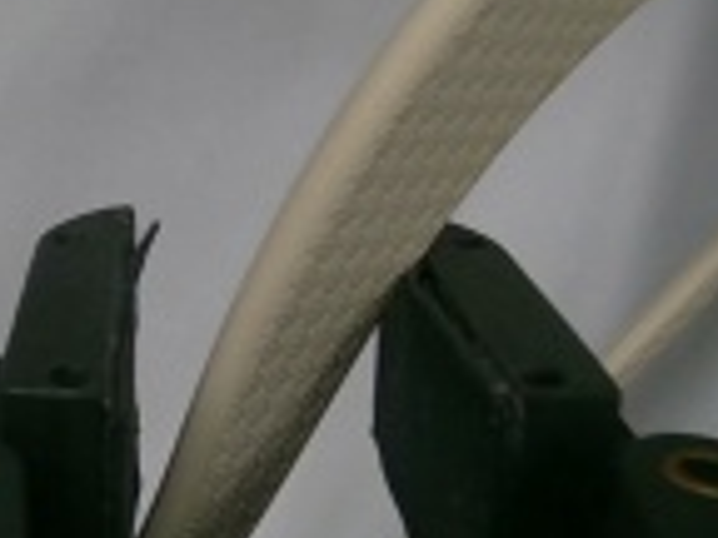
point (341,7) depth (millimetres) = 259
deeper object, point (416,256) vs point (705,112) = point (705,112)
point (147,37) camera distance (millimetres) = 247
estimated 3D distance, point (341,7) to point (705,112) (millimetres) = 84
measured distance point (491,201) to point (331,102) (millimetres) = 41
